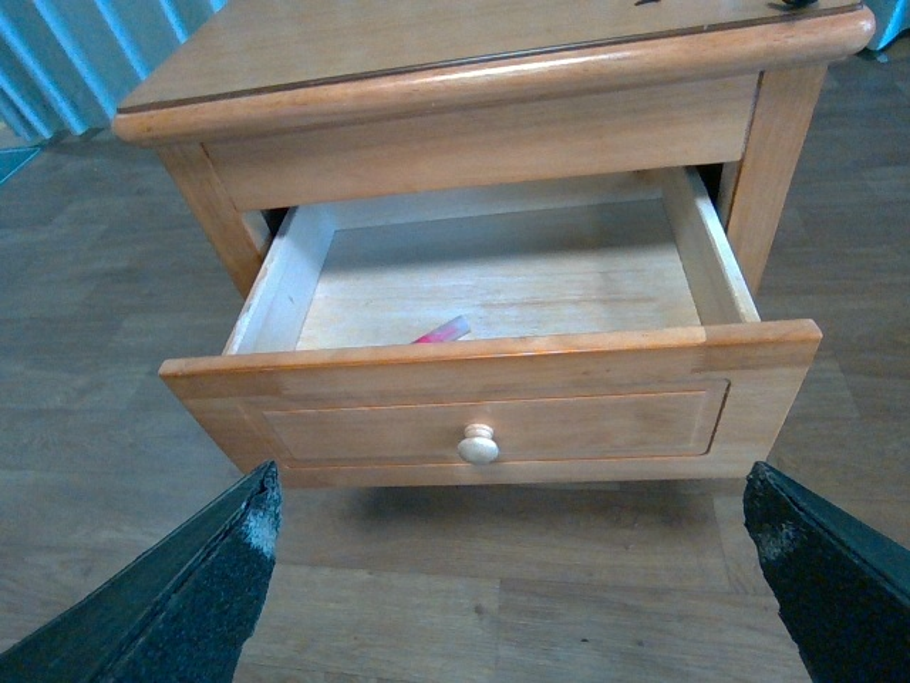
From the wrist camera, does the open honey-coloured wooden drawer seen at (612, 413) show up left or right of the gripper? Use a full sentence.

Horizontally, the open honey-coloured wooden drawer seen at (612, 413) is offset from the gripper to the right.

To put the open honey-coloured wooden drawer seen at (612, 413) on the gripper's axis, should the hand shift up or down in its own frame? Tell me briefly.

Move the gripper down.

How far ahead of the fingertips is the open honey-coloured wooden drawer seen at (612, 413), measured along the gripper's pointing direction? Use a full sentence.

To be level with the open honey-coloured wooden drawer seen at (612, 413), the gripper must still advance 19.3 cm.

